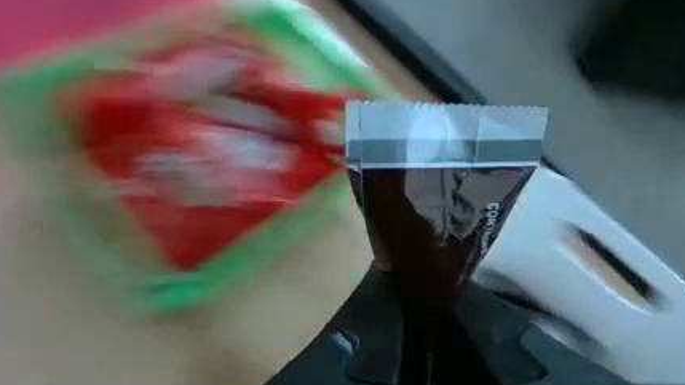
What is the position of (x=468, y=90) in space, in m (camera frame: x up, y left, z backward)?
(0.074, -0.091, -0.371)

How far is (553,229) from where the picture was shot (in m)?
0.262

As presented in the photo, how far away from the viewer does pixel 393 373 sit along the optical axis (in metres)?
0.061

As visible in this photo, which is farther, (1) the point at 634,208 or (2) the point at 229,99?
(1) the point at 634,208

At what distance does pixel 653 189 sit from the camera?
6.273 ft

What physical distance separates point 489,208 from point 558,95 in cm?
213.5

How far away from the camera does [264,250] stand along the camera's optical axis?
0.228m

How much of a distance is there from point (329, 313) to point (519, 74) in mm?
1934

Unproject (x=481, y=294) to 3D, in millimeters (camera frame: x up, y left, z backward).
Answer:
(-17, -23, -86)

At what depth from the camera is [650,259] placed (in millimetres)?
245

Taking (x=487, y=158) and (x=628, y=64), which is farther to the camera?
(x=628, y=64)

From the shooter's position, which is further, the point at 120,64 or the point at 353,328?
the point at 120,64

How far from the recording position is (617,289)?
10.37 inches

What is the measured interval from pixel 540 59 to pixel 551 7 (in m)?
0.453

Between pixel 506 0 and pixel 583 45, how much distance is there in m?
0.397

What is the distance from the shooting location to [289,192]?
0.241m

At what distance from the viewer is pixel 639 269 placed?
0.250 metres
